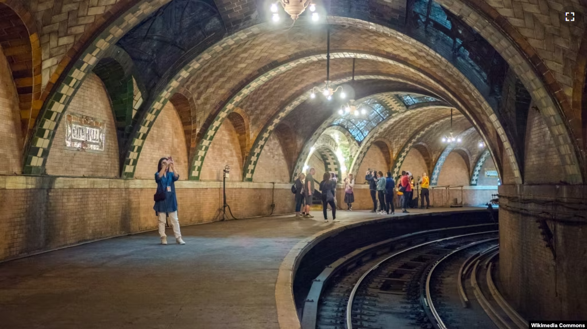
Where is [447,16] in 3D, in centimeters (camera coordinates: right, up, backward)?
(286, 275, -864)

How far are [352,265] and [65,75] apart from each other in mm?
7458

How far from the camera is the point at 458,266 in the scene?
1229 centimetres

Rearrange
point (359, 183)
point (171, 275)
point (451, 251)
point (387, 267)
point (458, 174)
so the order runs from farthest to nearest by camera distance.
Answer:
point (458, 174), point (359, 183), point (451, 251), point (387, 267), point (171, 275)

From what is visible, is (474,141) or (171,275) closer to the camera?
(171,275)

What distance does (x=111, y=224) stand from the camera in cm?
958

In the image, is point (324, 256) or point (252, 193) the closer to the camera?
point (324, 256)

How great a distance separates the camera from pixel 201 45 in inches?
397

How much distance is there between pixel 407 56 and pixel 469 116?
2.16 m

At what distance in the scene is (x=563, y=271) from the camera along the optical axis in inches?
262

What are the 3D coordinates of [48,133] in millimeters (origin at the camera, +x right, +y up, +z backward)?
(-4052, 513, -7707)

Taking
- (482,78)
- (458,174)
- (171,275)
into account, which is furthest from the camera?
(458,174)

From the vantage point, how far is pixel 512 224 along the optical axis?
884 cm

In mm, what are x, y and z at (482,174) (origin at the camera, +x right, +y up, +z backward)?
(10459, -540, -25750)

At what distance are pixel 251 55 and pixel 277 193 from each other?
21.3 feet

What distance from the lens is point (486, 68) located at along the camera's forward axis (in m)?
9.07

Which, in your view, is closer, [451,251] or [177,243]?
[177,243]

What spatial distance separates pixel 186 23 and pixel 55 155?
3.68 m

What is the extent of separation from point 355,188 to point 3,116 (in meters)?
15.9

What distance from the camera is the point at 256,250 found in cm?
783

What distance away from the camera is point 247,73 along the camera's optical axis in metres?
12.7

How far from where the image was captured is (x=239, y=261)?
6.70 m

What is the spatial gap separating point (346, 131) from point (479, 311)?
1229 cm
